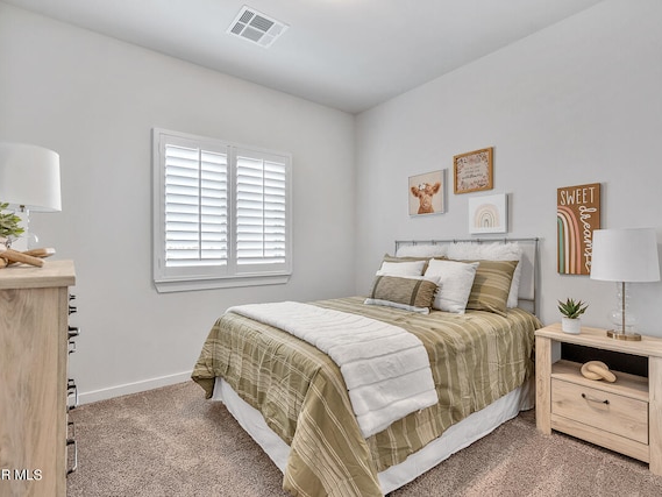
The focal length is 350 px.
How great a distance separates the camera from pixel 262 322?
222cm

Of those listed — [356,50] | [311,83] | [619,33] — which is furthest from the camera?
[311,83]

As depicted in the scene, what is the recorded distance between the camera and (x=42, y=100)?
250cm

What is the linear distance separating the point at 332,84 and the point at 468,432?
10.6 ft

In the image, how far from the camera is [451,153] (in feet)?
10.7

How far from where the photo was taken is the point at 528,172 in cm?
274

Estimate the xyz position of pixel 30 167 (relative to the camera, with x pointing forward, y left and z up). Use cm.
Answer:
(146, 126, 34)

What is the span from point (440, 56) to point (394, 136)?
95 cm

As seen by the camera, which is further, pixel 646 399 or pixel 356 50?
pixel 356 50

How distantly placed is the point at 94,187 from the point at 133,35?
4.06ft

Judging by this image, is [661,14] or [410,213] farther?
[410,213]

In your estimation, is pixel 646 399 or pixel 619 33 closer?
pixel 646 399

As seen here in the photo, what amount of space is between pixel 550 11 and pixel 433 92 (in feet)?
3.70

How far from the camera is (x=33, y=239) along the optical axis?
156 cm

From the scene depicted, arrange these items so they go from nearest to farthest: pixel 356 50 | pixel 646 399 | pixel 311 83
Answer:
pixel 646 399 < pixel 356 50 < pixel 311 83

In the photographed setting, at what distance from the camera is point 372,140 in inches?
162

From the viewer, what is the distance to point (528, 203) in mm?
2751

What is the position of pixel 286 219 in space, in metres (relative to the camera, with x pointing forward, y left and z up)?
(3.74, 0.47, 0.31)

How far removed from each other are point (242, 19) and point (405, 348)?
251cm

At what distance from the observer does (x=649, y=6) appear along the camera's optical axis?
217cm

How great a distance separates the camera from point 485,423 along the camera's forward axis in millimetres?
2166

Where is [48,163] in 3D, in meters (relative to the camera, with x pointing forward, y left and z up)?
(1.53, 1.24, 0.37)

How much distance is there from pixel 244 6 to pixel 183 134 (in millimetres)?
1179
